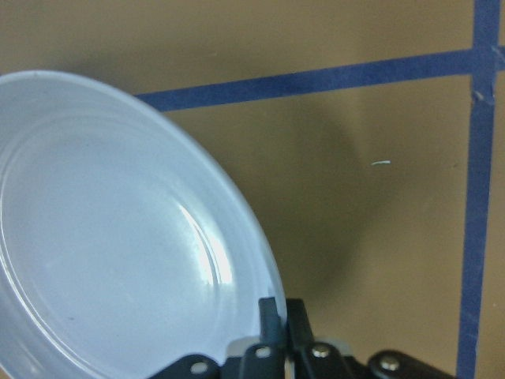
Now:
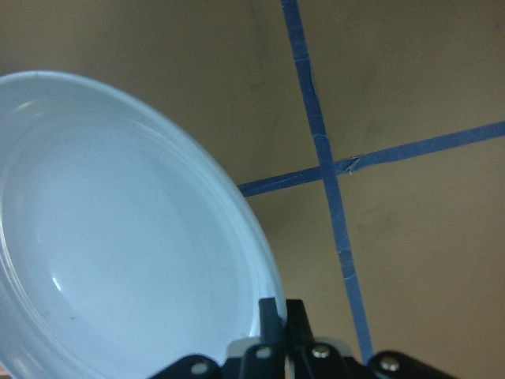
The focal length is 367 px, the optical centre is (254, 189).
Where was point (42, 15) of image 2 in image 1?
out of view
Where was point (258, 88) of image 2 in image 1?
out of view
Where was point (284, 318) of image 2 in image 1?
on the gripper
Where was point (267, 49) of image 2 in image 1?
out of view
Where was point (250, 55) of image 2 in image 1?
out of view
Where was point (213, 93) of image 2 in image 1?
out of view
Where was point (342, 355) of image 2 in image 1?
on the gripper
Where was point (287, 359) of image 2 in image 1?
on the gripper
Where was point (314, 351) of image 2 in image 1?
on the gripper
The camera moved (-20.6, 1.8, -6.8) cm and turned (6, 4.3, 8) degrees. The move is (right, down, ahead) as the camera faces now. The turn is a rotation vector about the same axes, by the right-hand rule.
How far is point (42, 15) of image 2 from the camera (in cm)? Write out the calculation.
Same point in image 1: out of view, so can't triangulate
Depth by eye ~ 24.7 cm
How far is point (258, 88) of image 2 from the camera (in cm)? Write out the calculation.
Same point in image 1: out of view, so can't triangulate
Depth by eye ~ 25.0 cm
